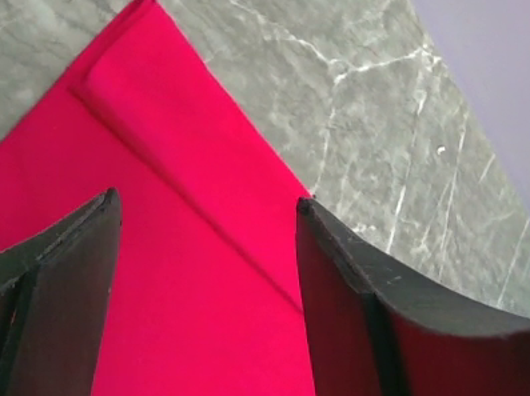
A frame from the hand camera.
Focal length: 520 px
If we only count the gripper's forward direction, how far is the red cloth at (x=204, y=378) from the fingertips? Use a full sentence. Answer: Along the tool axis, the red cloth at (x=204, y=378) sits beyond the tool tip by 13 mm.
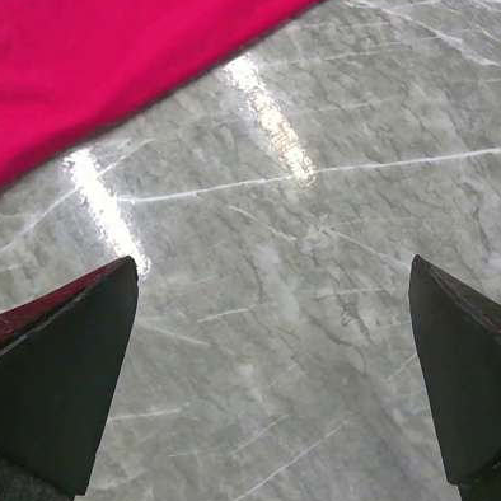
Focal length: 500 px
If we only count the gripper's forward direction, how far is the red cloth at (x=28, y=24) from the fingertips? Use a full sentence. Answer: Along the tool axis, the red cloth at (x=28, y=24) sits beyond the tool tip by 213 mm.
